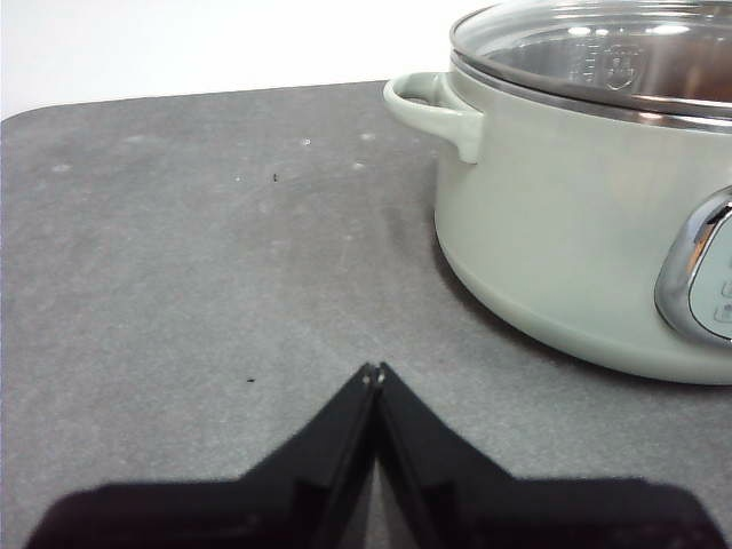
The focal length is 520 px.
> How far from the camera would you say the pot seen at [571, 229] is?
I'd say 21.6 cm.
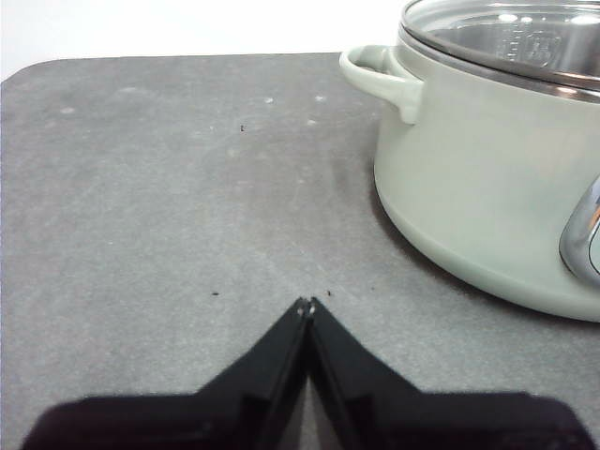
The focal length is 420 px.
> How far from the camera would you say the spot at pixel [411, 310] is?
I'd say 25.9 cm.
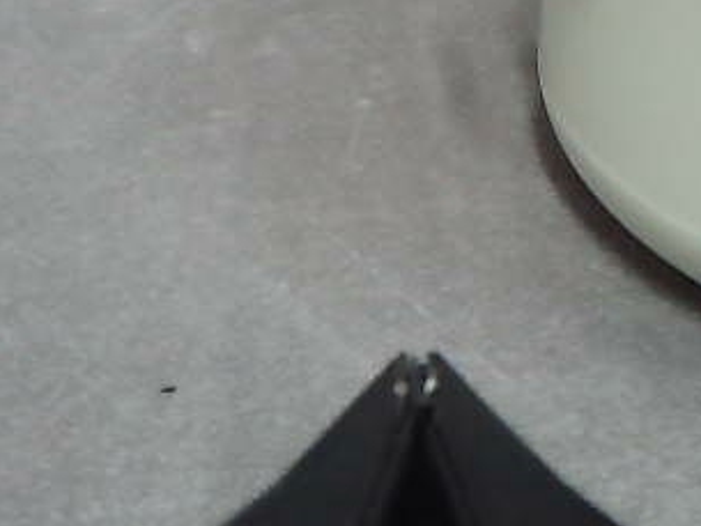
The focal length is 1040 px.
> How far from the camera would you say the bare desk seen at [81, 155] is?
I'd say 37.0 cm.
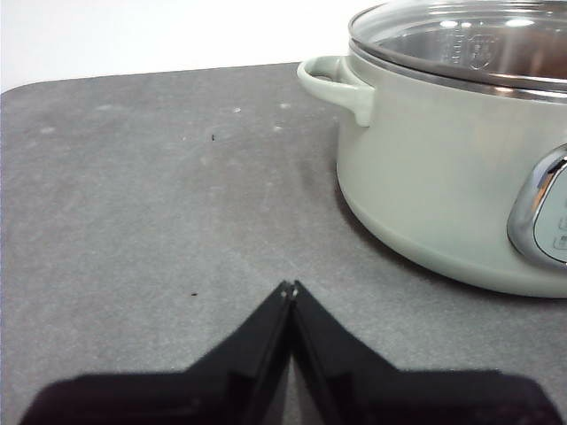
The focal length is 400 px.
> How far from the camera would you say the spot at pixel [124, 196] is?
I'd say 37.9 cm.
